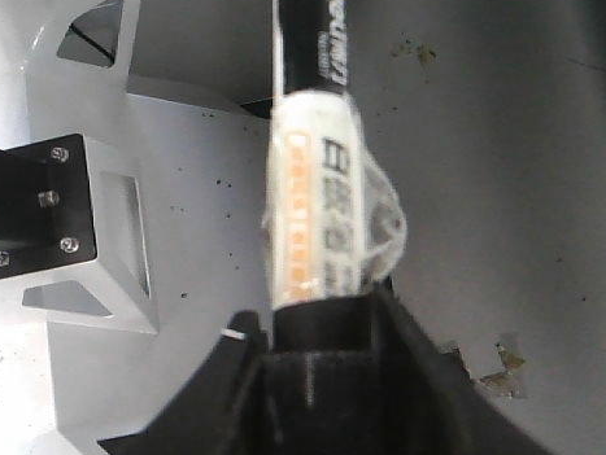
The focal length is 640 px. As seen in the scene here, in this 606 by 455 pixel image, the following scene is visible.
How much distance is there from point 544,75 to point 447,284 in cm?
37.3

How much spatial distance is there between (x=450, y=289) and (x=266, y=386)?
96.5cm

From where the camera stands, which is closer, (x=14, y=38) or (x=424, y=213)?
(x=14, y=38)

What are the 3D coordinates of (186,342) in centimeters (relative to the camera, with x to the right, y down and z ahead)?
(-10.6, 10.4, 59.3)

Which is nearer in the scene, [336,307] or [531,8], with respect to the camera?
[336,307]

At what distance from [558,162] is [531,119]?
8.1 centimetres

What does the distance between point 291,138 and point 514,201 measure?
96.7 cm

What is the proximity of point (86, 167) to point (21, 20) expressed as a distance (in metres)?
0.17

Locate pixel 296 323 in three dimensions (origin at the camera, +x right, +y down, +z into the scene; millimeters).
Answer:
(-1, 15, 103)

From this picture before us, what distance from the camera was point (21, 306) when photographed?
0.42m

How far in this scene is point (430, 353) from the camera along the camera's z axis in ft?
0.29

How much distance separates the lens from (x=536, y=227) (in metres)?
1.00

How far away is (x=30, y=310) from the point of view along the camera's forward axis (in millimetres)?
431

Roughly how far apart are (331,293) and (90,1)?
17.22 inches

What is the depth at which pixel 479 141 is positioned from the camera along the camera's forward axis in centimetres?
103.3

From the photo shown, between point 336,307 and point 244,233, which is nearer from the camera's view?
point 336,307

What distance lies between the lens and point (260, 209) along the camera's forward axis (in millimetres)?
769

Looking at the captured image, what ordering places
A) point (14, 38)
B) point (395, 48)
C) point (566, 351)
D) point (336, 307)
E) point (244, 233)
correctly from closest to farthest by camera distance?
point (336, 307)
point (14, 38)
point (244, 233)
point (566, 351)
point (395, 48)

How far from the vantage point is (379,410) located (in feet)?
0.27

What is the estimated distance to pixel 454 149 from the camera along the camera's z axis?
1040 millimetres

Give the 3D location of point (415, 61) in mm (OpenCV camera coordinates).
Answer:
(192, -282, 1068)

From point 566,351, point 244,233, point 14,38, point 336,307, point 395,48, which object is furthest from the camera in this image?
point 395,48

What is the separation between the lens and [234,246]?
69.9 cm
